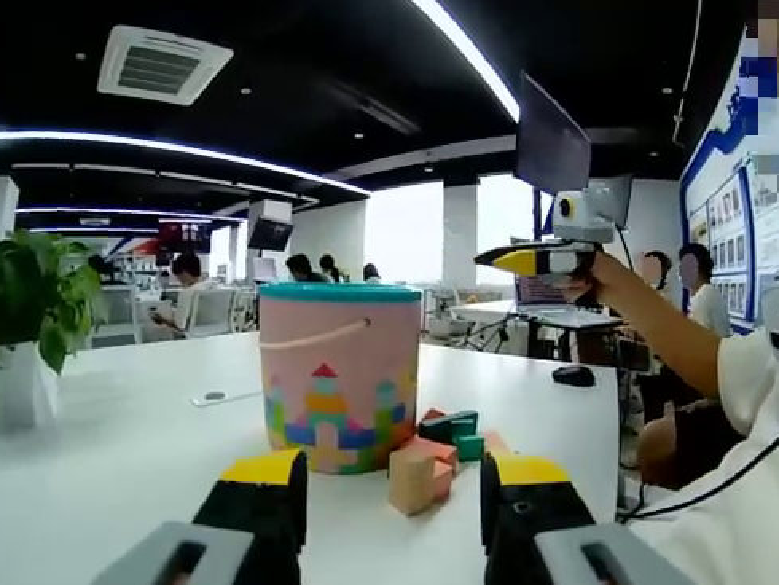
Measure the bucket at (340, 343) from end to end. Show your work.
Physical size ~ 17.4 cm
Edge pixels: (262, 377), (416, 377)
Size in pixels = 416 - 262 = 154 px
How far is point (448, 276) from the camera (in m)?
5.08
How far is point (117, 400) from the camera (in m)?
0.43
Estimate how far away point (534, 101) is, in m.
0.82
